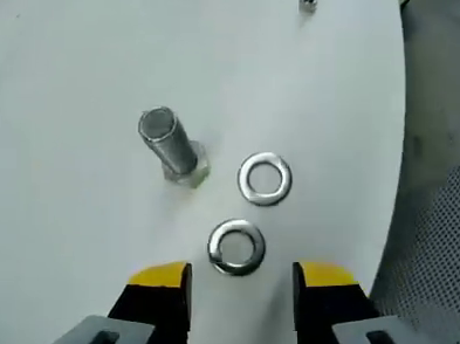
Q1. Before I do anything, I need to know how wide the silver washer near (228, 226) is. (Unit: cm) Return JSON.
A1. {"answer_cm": 3.7}

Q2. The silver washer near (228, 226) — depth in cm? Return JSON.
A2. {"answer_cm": 15.7}

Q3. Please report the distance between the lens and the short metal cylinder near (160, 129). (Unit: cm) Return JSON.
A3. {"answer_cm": 10.6}

